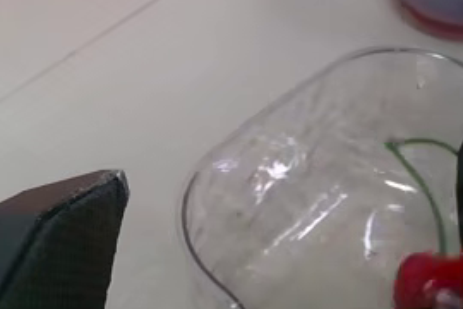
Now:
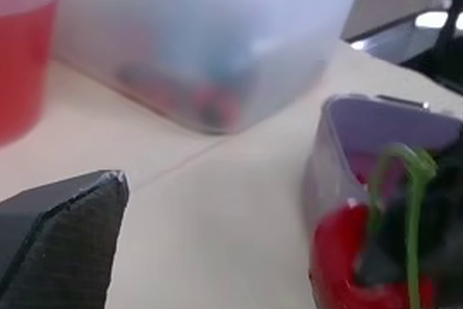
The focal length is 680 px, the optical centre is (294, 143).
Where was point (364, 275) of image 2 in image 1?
moved
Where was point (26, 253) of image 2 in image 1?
on the gripper
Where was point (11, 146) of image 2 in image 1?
out of view
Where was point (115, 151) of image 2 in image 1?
out of view
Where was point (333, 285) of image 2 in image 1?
moved
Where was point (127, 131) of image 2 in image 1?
out of view
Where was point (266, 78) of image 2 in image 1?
out of view
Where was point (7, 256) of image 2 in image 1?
on the gripper
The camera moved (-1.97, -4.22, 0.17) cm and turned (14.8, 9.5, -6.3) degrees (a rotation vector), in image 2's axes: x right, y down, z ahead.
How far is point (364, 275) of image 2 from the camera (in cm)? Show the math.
In image 1: it moved, so can't triangulate
Estimated depth ≈ 13.6 cm
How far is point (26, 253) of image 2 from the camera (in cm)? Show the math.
In image 1: it moves with the camera, so can't triangulate
Estimated depth ≈ 6.8 cm
